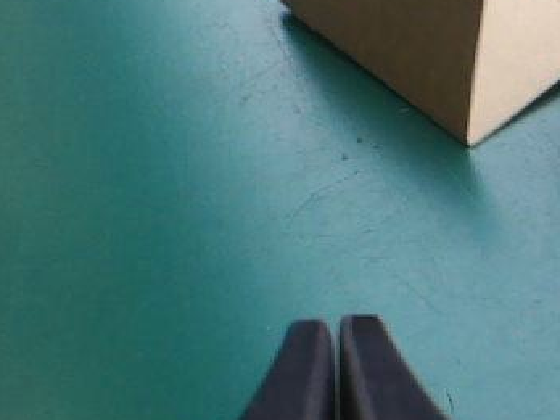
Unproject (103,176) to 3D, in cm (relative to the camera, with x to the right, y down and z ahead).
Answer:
(-8.9, -1.8, 41.1)

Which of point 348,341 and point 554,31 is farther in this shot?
point 554,31

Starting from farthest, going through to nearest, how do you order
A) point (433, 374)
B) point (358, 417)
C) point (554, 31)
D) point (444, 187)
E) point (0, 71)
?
point (0, 71), point (554, 31), point (444, 187), point (433, 374), point (358, 417)

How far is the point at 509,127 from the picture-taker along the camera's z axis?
1.218 feet

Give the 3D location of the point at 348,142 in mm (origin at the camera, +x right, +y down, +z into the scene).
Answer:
(34, -33, 388)

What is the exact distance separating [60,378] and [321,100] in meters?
0.19

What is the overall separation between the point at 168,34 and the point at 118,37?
33 millimetres

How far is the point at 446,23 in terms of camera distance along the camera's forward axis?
1.130 ft

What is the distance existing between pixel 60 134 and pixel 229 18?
0.410 ft

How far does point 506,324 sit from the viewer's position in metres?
0.30

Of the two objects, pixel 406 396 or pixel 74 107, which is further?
pixel 74 107

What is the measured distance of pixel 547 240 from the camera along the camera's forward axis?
12.72 inches

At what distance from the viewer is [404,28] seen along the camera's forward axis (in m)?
0.37

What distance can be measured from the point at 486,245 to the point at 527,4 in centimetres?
17.6

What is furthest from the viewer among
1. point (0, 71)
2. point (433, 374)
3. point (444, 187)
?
point (0, 71)

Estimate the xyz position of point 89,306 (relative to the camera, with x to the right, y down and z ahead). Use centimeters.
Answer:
(-8.2, 4.2, 35.4)

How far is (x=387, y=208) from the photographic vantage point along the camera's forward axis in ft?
1.16

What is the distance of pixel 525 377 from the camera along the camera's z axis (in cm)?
28.6

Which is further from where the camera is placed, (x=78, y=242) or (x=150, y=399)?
(x=78, y=242)

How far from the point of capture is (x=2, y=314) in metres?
0.36

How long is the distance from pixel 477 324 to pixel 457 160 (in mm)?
91

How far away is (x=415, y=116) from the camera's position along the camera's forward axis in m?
0.39

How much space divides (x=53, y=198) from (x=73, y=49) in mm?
133
